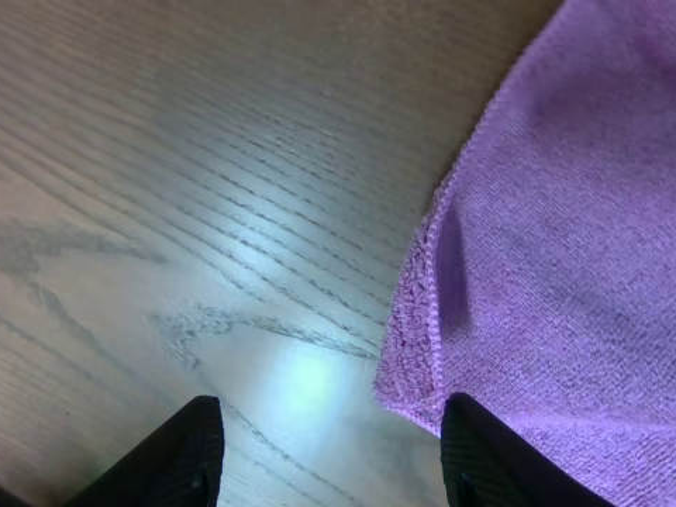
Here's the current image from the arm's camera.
**Tell me how far the end effector's fingertips are from the fuzzy purple fabric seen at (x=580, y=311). Measure in millimetres. Number only.**
120

